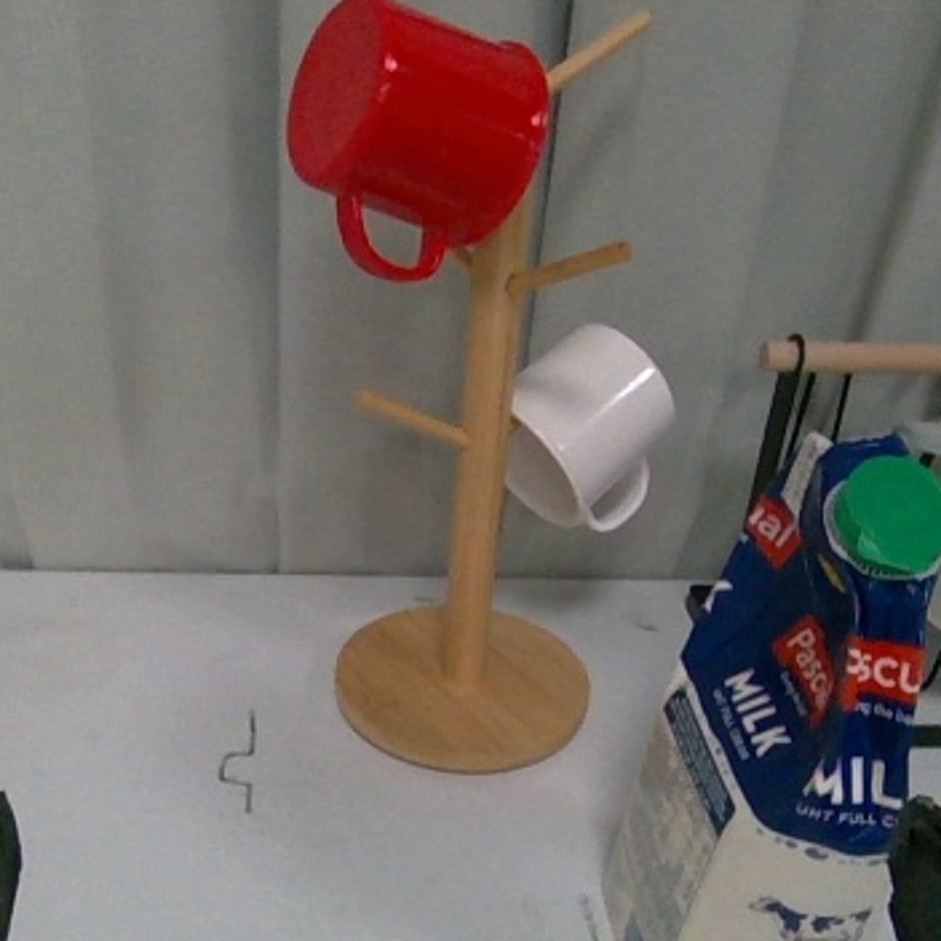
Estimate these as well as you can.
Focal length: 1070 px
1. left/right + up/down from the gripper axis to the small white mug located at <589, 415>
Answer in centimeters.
In the gripper frame, pointing the fingers straight at the small white mug located at <589, 415> calls for a shift of 10 centimeters to the right and 10 centimeters down.
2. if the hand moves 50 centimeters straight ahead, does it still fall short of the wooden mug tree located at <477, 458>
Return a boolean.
false
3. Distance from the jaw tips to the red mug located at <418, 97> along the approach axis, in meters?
The red mug located at <418, 97> is 0.29 meters ahead.
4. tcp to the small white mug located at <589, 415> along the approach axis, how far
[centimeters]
About 35 centimeters.
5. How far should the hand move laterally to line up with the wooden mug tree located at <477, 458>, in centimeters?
Close to 5 centimeters to the right.
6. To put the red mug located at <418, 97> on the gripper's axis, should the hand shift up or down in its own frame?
To aim directly at the red mug located at <418, 97>, the end effector must shift, in its own frame, up.
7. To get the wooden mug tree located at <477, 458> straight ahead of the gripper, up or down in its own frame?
In the gripper frame, pointing straight at the wooden mug tree located at <477, 458> requires the gripper to move down.
